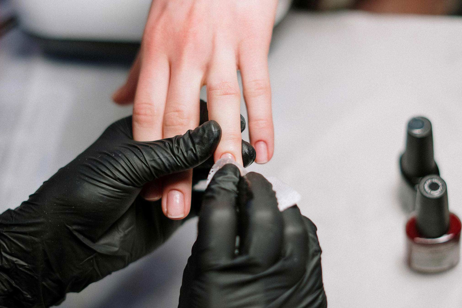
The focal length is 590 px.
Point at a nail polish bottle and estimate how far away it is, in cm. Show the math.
Location: (415, 160)
Endpoints: (407, 211), (423, 117)
Apparent span = √((423 - 407)² + (211 - 117)²) = 95 px
Real span ≈ 5.7 cm
Distance from the camera = focal length · real span / apparent span = 590 · 5.7 / 95 = 35.4 cm
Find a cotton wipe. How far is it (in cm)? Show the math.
Location: (278, 184)
Endpoints: (213, 165), (299, 200)
Apparent span = √((299 - 213)² + (200 - 165)²) = 93 px
Real span ≈ 4.7 cm
Distance from the camera = focal length · real span / apparent span = 590 · 4.7 / 93 = 29.8 cm
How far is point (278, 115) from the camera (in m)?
0.440
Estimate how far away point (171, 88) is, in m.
0.375
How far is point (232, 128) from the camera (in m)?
0.349
